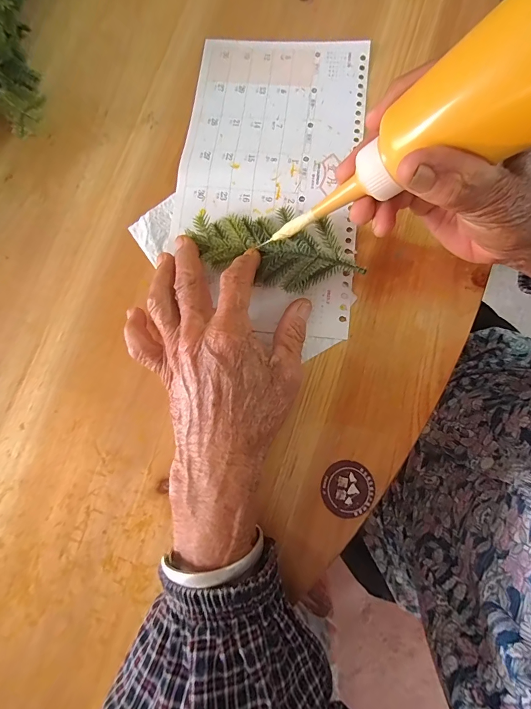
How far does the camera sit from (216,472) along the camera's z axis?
204 mm

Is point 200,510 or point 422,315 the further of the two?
point 422,315

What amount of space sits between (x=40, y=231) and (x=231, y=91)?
190mm

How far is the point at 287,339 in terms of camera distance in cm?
23.4

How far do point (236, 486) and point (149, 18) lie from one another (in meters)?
0.40

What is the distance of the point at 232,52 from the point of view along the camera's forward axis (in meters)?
0.29

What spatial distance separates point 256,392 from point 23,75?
314mm

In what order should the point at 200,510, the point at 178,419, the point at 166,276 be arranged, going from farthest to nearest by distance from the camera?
1. the point at 166,276
2. the point at 178,419
3. the point at 200,510

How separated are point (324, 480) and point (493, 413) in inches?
7.54

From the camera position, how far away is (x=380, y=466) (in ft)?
0.78

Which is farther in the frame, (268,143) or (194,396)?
(268,143)

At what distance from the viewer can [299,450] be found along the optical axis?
24.6 centimetres

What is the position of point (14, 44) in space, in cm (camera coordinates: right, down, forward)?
(-20.1, -25.3, 29.6)

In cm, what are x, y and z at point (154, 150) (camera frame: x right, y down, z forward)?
(-8.7, -16.6, 29.0)

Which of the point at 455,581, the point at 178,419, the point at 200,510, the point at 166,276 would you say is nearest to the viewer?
the point at 200,510

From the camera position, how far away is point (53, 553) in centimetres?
26.2

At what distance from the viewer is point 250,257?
24.6cm

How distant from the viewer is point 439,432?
1.178 ft

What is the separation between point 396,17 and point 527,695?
46.7cm

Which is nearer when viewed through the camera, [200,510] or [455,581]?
[200,510]

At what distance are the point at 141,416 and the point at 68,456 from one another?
55mm

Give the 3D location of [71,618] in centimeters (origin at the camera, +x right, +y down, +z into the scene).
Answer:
(-11.9, 16.3, 25.5)

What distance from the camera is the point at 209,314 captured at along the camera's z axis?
0.23 meters
